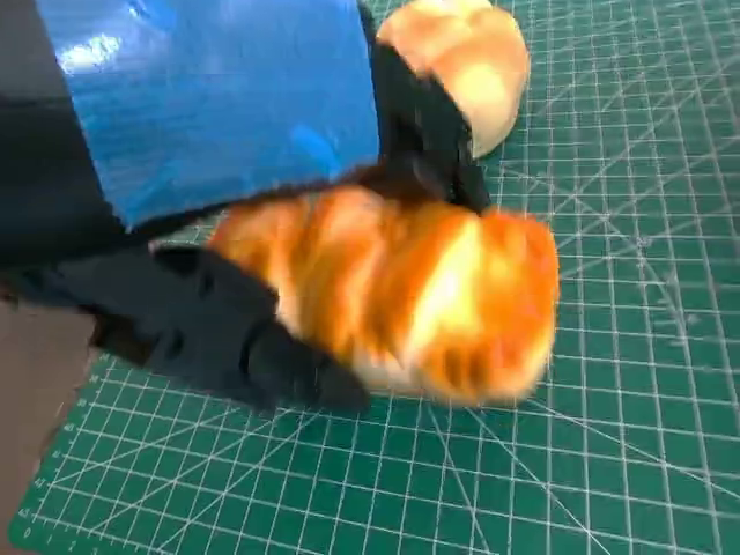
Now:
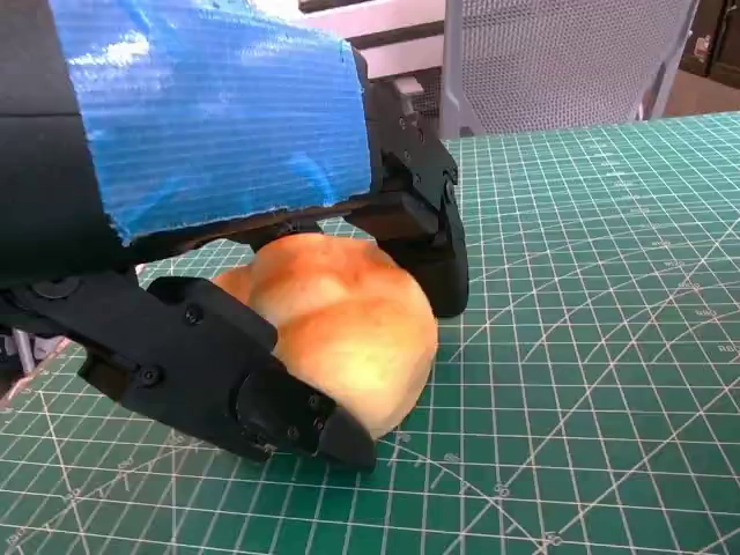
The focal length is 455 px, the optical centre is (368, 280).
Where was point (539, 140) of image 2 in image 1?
out of view
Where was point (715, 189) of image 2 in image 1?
out of view
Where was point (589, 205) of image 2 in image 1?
out of view
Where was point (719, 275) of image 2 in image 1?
out of view
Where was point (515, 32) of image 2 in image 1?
out of view
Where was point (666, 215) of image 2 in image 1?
out of view
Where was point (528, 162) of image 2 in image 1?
out of view
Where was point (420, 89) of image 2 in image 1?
out of view
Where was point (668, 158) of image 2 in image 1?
out of view
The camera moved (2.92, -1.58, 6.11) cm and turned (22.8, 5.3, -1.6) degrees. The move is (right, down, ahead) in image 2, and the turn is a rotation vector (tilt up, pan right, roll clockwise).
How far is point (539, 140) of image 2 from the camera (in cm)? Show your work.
Match in image 1: out of view, so can't triangulate
Depth: about 30.9 cm
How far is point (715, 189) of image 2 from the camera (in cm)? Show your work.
Match in image 1: out of view, so can't triangulate
Depth: about 22.1 cm
